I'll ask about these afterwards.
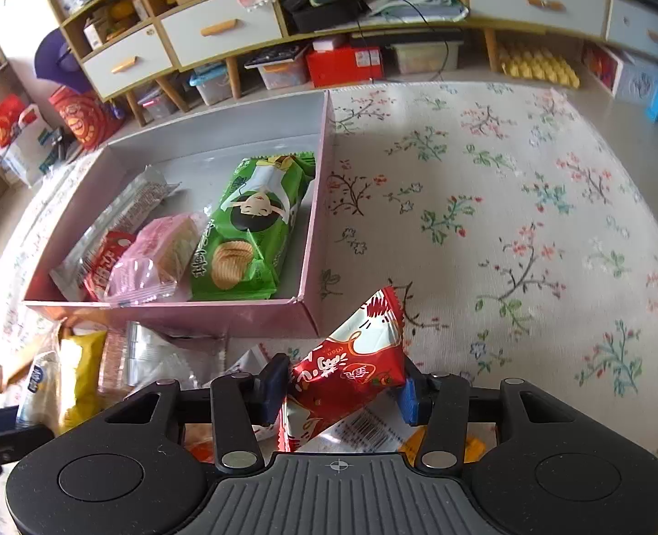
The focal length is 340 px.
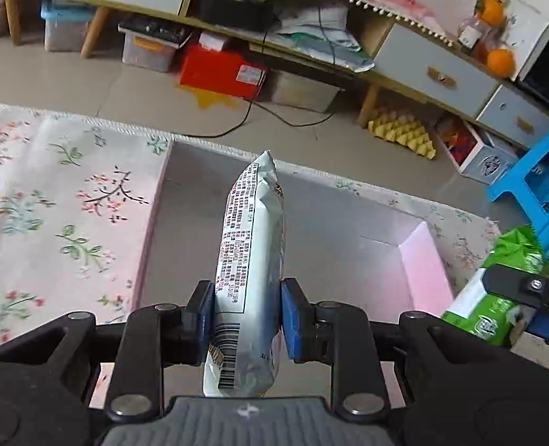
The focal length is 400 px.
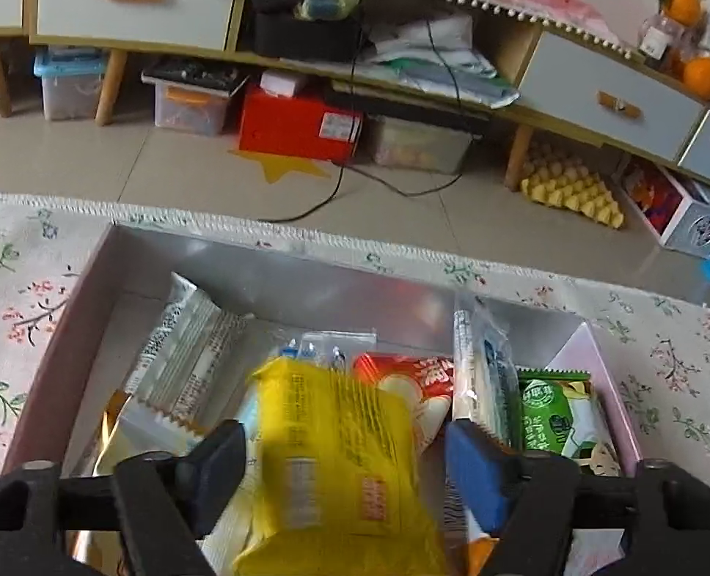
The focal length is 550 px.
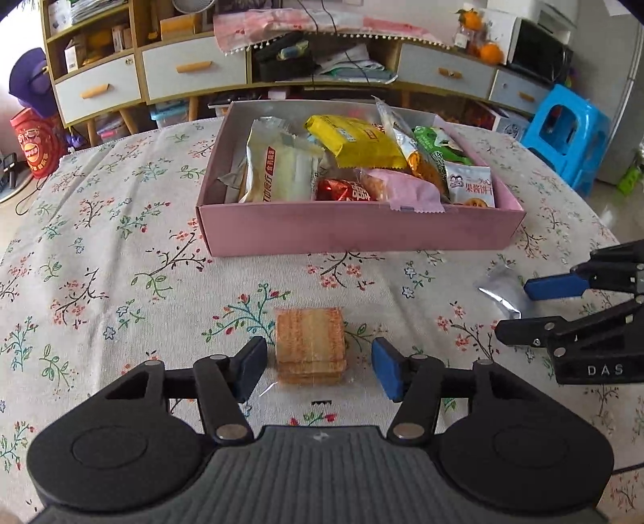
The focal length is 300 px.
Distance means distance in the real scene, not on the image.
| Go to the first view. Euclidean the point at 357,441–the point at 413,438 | 0.026 metres. |
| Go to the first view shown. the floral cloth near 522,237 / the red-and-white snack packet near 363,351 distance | 0.149 metres. |
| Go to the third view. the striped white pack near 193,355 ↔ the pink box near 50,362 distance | 0.058 metres. |
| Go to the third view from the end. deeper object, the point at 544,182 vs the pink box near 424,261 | The point at 544,182. |
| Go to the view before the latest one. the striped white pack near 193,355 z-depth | 0.207 metres. |
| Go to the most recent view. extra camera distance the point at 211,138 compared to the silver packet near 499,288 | 0.117 metres. |
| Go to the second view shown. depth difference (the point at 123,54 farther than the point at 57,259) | 0.766 metres. |
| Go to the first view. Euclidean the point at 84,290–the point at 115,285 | 0.090 metres. |
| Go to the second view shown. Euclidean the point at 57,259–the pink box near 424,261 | 0.303 metres. |
